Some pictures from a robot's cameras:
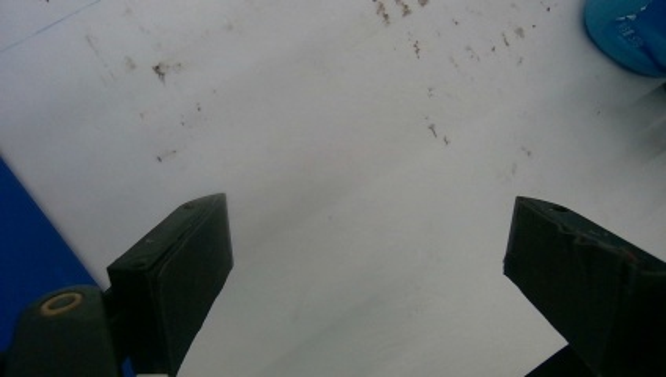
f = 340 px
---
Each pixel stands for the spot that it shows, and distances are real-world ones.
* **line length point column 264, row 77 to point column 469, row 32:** 0.116 metres.
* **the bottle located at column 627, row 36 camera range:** 0.184 metres.
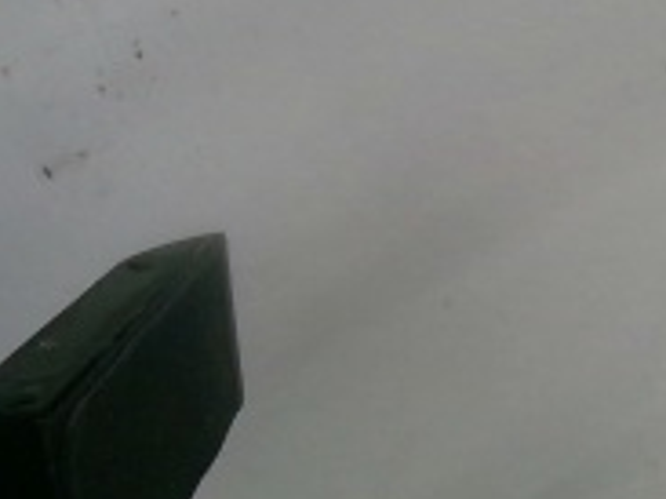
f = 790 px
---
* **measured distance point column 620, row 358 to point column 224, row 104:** 0.109 metres.
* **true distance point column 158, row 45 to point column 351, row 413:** 0.092 metres.
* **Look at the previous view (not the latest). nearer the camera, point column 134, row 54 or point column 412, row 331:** Point column 134, row 54.
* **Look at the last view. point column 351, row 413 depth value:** 0.185 metres.
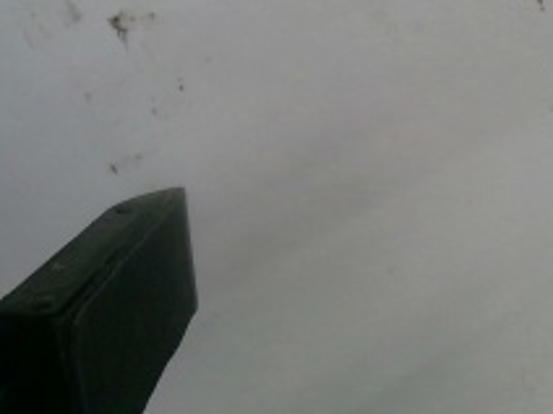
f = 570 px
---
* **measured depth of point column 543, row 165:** 0.178 metres.
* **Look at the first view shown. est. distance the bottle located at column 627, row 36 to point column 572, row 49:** 0.024 metres.
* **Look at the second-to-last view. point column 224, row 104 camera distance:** 0.179 metres.
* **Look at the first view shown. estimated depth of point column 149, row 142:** 0.167 metres.
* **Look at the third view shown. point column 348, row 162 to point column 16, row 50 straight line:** 0.103 metres.
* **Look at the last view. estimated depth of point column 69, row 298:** 0.069 metres.
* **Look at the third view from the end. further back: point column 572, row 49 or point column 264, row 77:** Point column 572, row 49.
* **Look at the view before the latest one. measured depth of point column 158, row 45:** 0.178 metres.
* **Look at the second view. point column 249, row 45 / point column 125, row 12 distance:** 0.026 metres.
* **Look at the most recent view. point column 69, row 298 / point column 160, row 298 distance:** 0.022 metres.
